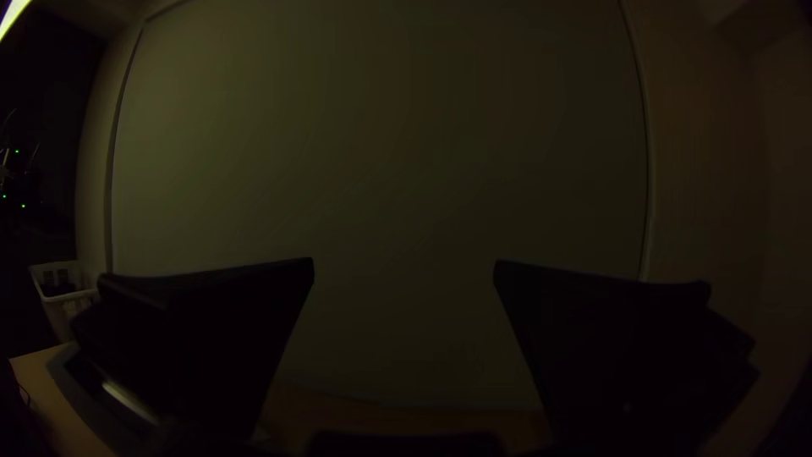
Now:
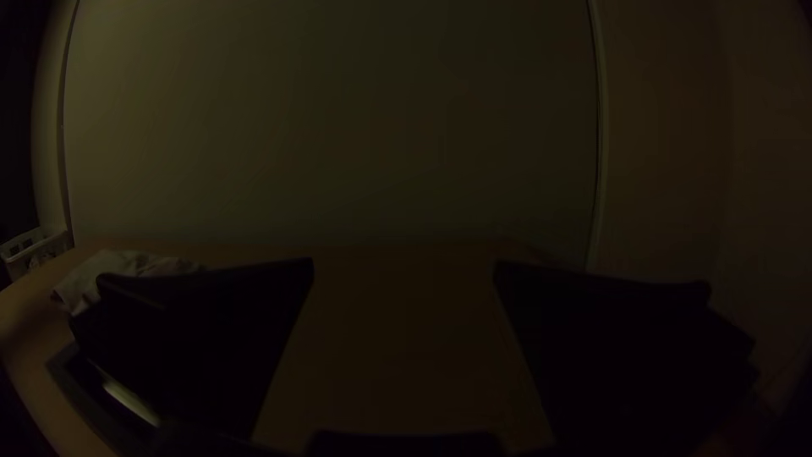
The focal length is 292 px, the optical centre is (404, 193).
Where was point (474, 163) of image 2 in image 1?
[507, 354]
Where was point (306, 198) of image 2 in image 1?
[354, 365]
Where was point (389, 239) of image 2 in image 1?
[422, 403]
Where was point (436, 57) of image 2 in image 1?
[489, 261]
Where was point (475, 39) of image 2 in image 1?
[531, 241]
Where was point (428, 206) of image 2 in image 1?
[460, 384]
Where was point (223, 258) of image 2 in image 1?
[276, 402]
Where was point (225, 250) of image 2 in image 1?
[277, 391]
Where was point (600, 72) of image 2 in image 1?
[645, 255]
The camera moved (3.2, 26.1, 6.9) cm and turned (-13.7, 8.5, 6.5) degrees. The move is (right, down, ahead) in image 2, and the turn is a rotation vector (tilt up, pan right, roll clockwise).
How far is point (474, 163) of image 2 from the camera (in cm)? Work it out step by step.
In image 1: (507, 354)
Lens distortion: too large to triangulate
Estimated depth ~ 59.6 cm
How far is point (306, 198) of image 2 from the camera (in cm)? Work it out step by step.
In image 1: (354, 365)
Lens distortion: too large to triangulate
Estimated depth ~ 58.1 cm
